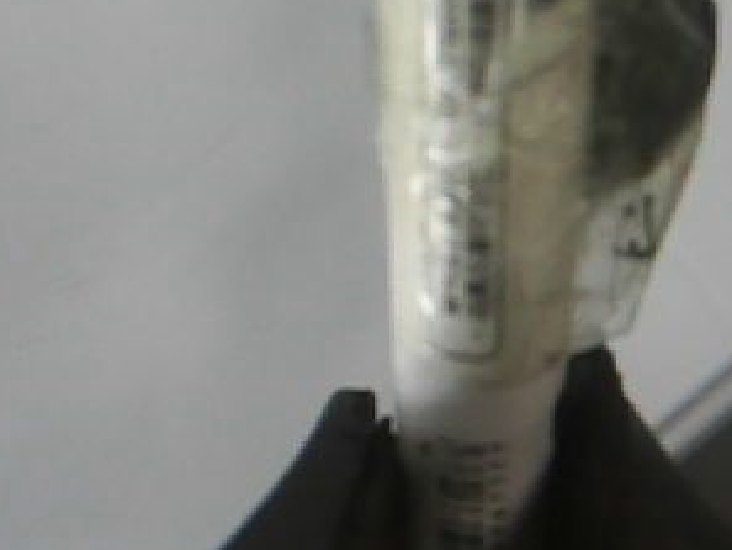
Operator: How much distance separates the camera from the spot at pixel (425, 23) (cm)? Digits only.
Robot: 7.8
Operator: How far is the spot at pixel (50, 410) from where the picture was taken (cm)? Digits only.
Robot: 19.8
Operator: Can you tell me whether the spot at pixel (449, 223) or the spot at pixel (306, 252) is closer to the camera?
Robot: spot at pixel (449, 223)
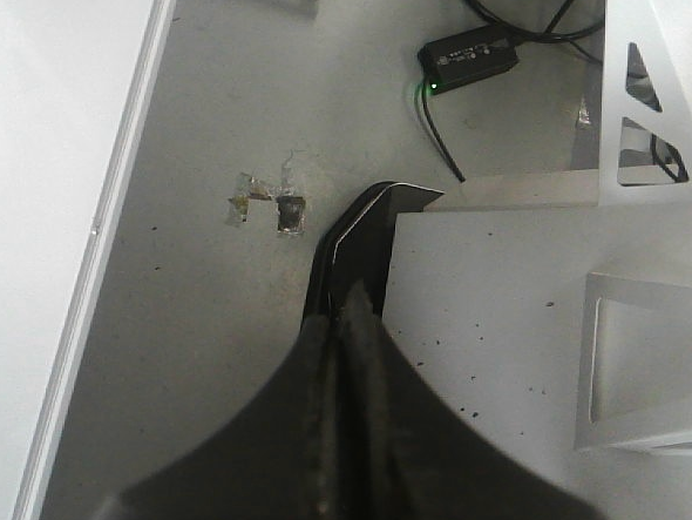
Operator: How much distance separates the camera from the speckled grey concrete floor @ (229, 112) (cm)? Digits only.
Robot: 107.9
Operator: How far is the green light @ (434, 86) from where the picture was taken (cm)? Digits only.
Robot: 117.4
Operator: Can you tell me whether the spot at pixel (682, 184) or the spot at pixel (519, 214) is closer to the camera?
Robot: spot at pixel (682, 184)
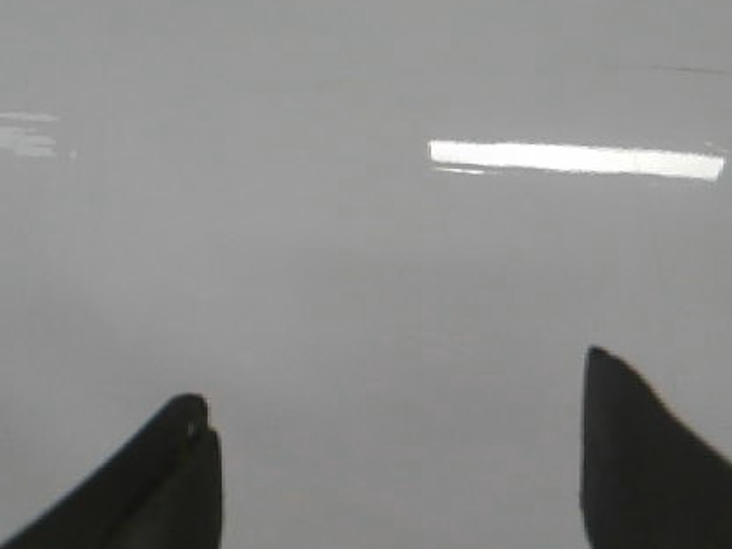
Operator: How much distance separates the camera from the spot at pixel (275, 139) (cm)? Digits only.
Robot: 40.6
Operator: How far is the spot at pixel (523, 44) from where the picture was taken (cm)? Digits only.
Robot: 38.1
